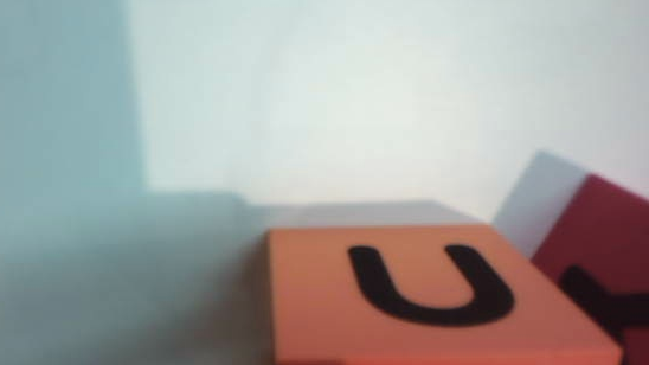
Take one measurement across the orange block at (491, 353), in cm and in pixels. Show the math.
Real span ≈ 5.0 cm
Endpoints: (275, 353), (621, 353)
Span in pixels = 621 - 275 = 346 px
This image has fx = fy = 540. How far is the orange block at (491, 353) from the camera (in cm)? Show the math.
Distance = focal length · real span / span in pixels = 540 · 5.0 / 346 = 7.8 cm
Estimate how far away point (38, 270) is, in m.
0.13
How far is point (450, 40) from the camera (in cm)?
11.3
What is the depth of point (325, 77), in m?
0.12
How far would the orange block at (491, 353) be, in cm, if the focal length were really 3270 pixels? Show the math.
Distance = focal length · real span / span in pixels = 3270 · 5.0 / 346 = 47.3 cm
